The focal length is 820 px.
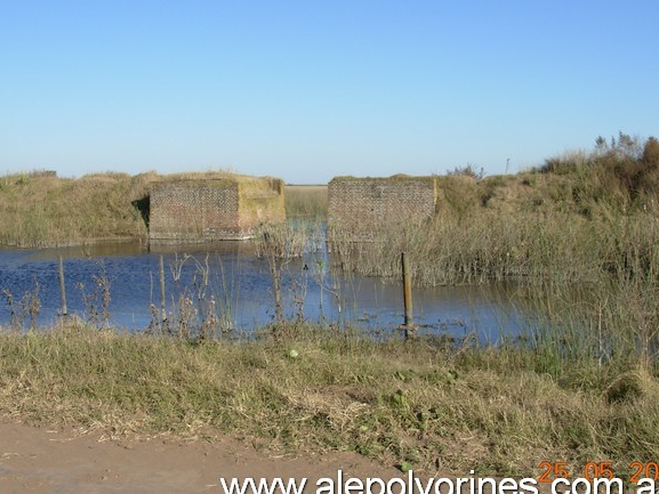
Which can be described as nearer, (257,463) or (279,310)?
(257,463)

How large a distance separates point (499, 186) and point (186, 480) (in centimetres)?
2368

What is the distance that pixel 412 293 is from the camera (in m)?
15.4

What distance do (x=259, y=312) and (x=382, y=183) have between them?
14.3 m

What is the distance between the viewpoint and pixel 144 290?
54.3ft

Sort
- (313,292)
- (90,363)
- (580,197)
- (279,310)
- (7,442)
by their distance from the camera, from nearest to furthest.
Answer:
(7,442) < (90,363) < (279,310) < (313,292) < (580,197)

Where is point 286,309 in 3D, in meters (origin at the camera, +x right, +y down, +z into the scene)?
(-0.68, 0.98, 12.80)

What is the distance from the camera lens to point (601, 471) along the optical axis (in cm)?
450

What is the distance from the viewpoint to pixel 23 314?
374 inches

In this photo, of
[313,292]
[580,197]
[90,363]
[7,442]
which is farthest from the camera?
[580,197]

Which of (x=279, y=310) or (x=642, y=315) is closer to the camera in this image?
(x=642, y=315)

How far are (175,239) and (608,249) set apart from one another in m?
21.2

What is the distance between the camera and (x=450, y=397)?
5676 millimetres

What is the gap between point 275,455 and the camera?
194 inches

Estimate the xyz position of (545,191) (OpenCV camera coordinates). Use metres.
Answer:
(6.78, -1.76, 25.87)

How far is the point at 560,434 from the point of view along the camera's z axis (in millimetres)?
4987

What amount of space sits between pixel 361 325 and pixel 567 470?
6.72m

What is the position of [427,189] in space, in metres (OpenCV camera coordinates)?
(3.14, -1.82, 26.25)

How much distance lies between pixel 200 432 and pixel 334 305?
29.7 feet

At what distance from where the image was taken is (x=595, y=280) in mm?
10551

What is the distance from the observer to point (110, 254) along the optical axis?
25.7m

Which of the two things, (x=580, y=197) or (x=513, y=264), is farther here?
(x=580, y=197)

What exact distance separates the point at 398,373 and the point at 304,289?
3.42 m
